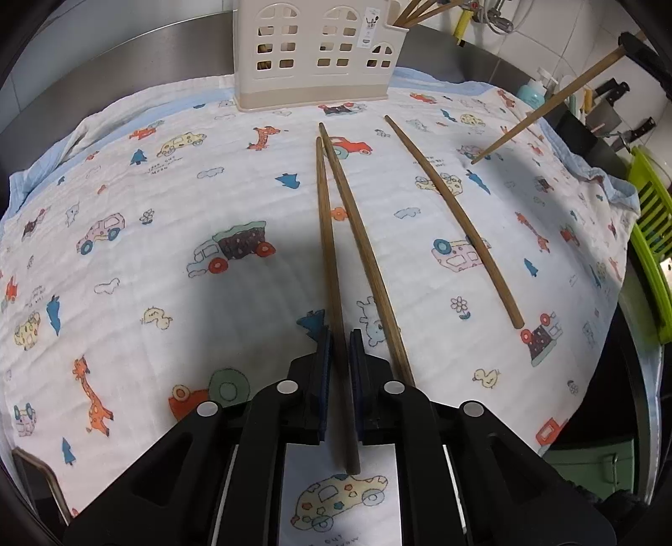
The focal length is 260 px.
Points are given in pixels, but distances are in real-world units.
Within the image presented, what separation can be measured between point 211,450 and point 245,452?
0.01 meters

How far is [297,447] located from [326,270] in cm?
9.5

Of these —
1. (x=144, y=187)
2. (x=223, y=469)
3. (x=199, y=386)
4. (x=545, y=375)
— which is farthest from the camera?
(x=144, y=187)

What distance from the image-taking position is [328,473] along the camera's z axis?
94mm

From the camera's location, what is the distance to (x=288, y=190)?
0.561ft

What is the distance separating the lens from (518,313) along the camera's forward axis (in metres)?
0.15

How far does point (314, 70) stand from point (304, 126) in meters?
0.07

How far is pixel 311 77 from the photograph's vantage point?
0.700 ft

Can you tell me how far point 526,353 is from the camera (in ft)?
0.45

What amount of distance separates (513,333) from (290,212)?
172mm

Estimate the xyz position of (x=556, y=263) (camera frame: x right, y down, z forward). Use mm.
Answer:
(214, -8, 188)

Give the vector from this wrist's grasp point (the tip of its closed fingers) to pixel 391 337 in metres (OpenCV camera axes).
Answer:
(0.028, 0.000, 0.002)

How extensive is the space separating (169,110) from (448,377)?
1.217 ft

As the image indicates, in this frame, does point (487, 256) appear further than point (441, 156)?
No

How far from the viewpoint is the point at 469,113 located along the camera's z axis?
31.8cm

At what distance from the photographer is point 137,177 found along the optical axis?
6.28 inches

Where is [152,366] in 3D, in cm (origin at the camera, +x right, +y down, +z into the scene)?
(-9.6, 4.9, 10.2)

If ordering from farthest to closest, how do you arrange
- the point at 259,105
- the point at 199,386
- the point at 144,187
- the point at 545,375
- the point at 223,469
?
the point at 259,105
the point at 144,187
the point at 545,375
the point at 199,386
the point at 223,469

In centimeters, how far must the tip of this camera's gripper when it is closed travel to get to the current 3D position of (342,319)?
1.1

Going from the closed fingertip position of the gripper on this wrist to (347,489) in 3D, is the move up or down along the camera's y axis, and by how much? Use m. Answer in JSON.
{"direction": "down", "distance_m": 0.068}

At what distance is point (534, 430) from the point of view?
11.0 centimetres

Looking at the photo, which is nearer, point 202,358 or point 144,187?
point 202,358

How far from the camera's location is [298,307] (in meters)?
0.13

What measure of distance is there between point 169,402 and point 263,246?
102 mm

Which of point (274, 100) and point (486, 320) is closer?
point (486, 320)

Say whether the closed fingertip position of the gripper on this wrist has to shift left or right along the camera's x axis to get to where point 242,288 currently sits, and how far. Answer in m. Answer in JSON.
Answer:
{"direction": "left", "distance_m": 0.051}

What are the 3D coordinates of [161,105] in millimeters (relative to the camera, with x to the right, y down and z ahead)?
(-214, -201, 209)
